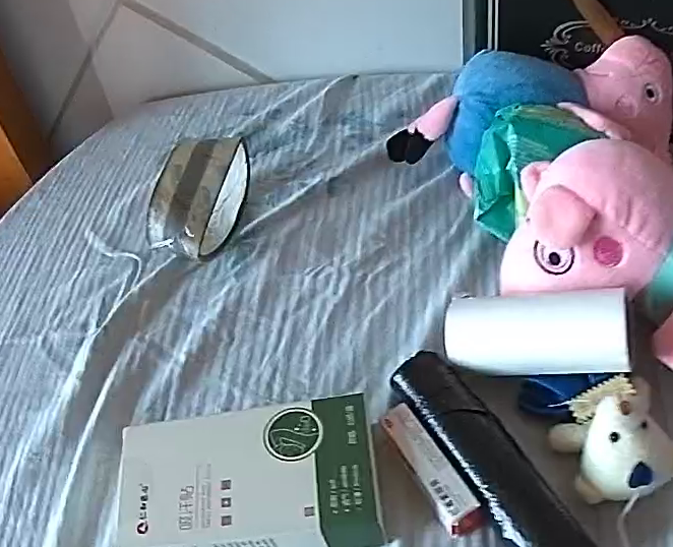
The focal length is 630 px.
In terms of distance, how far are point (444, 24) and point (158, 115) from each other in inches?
12.16

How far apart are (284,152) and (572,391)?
338mm

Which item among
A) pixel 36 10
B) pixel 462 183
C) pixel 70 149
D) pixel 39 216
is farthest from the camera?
pixel 70 149

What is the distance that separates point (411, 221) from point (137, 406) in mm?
234

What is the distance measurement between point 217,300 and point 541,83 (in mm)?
279

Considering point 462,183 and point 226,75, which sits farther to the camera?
point 226,75

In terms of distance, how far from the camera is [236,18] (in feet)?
2.020

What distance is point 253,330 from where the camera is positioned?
1.361 ft

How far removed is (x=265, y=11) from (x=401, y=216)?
29.7 cm

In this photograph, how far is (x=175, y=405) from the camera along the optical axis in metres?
0.383

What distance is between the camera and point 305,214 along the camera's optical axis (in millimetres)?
489

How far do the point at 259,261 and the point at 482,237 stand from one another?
0.162 m

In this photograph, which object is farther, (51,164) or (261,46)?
(51,164)

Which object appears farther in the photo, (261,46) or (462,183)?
(261,46)

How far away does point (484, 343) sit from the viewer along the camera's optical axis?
33.0 cm

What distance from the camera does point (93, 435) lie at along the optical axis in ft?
1.223

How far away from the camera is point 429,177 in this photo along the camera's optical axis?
0.500 meters

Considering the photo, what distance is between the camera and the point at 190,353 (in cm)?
40.7

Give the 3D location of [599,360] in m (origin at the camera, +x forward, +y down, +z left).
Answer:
(0.302, 0.041, -0.136)

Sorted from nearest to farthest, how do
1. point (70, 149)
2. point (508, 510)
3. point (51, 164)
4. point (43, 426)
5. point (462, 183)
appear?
point (508, 510)
point (43, 426)
point (462, 183)
point (51, 164)
point (70, 149)

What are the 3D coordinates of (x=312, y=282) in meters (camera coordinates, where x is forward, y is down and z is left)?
(0.437, 0.006, 0.017)

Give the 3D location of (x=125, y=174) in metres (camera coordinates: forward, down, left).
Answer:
(0.577, -0.102, 0.201)

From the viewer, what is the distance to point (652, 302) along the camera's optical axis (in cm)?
32.4
